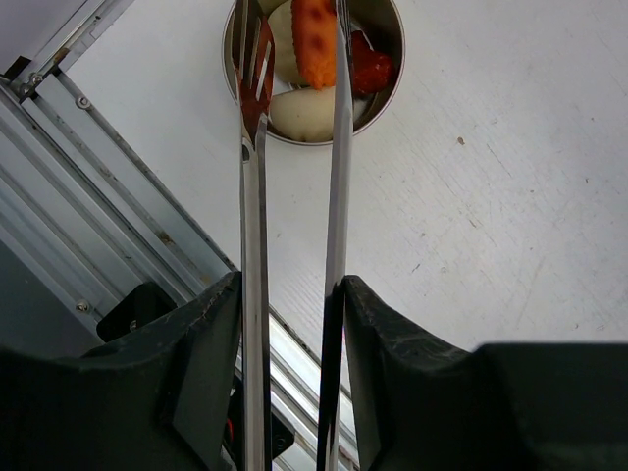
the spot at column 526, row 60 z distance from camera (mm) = 293
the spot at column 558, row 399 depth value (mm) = 31
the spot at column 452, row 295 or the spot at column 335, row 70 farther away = spot at column 452, row 295
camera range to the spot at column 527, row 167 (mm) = 306
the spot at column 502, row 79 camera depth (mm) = 297
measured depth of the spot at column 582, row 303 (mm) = 322
